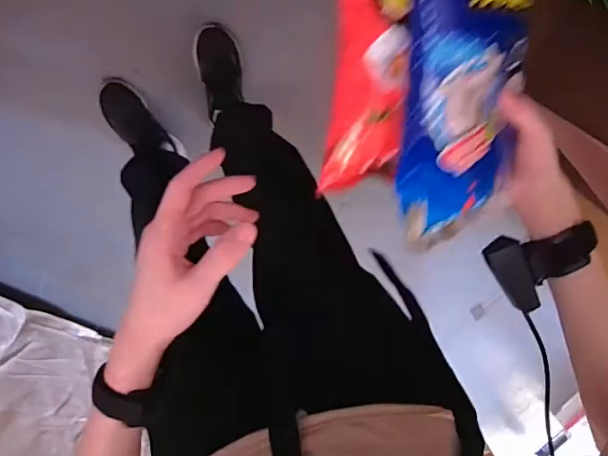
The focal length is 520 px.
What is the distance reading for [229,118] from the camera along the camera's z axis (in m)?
1.007

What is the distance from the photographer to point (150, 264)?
35.6cm

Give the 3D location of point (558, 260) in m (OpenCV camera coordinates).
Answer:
(0.216, 0.033, 0.403)

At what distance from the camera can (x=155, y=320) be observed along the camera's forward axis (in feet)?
1.154

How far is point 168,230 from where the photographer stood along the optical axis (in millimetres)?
368

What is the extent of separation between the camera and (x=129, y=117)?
3.451 ft

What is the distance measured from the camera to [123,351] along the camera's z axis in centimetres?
36.1

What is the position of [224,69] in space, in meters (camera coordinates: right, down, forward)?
(-0.168, -0.330, 1.037)

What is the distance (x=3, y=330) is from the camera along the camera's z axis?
1.055 m

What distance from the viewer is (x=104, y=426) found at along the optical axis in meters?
0.358

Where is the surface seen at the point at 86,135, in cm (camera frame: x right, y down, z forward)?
(-48.0, -19.2, 105.0)

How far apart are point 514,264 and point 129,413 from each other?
33.8 centimetres

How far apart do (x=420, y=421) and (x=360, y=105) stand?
0.321 metres

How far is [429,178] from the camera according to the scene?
1.015 ft
